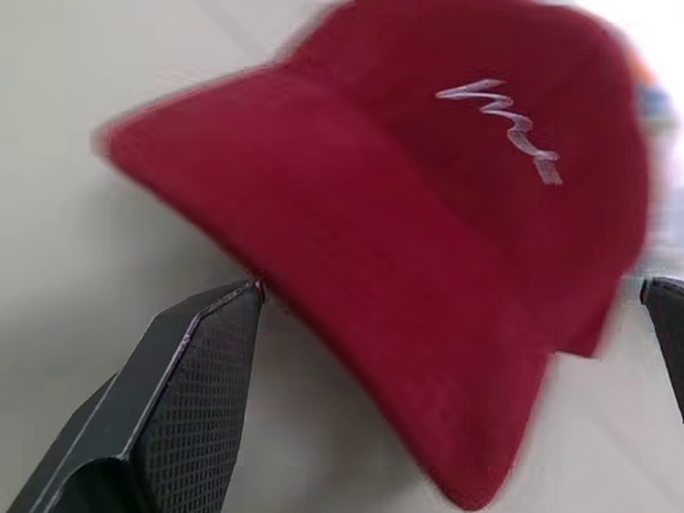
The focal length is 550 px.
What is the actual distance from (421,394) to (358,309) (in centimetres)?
2.2

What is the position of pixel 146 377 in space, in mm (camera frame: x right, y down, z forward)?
(-24, 15, 67)

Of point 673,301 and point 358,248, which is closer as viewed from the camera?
point 673,301

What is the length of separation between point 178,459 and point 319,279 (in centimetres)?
5.5

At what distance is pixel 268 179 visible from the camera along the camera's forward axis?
13.1 centimetres

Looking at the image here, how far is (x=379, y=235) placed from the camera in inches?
5.15

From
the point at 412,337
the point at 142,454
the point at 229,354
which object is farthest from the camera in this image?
the point at 412,337

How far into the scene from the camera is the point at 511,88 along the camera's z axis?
16.0 cm

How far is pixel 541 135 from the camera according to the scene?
0.521ft

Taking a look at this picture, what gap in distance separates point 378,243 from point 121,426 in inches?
3.11

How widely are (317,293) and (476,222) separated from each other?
0.06 meters

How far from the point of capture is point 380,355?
4.43 inches

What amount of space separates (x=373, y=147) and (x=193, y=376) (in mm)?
94

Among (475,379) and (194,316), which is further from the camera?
(475,379)

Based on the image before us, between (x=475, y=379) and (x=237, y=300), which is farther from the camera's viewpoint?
(x=475, y=379)

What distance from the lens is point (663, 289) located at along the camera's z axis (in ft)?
0.30

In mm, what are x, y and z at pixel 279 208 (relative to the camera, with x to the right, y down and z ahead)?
(-14, -11, 126)

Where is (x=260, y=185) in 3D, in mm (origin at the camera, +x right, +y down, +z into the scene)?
(-19, -17, 128)

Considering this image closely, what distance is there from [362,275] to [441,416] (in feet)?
0.11

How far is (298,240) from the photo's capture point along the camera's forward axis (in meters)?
0.12

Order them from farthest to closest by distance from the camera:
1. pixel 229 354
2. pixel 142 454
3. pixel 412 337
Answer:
pixel 412 337
pixel 229 354
pixel 142 454

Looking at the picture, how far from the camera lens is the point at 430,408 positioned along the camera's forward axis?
114 mm

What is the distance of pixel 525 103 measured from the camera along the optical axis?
6.28 inches
